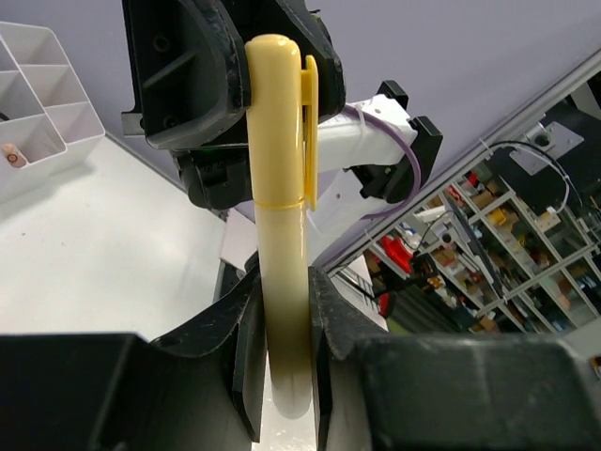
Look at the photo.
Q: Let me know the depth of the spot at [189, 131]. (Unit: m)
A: 0.121
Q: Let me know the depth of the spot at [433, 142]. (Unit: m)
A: 0.395
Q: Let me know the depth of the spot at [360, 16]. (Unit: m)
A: 0.655
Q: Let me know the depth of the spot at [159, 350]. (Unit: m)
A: 0.042
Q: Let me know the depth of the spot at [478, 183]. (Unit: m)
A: 4.185
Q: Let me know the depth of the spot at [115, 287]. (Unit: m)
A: 0.503
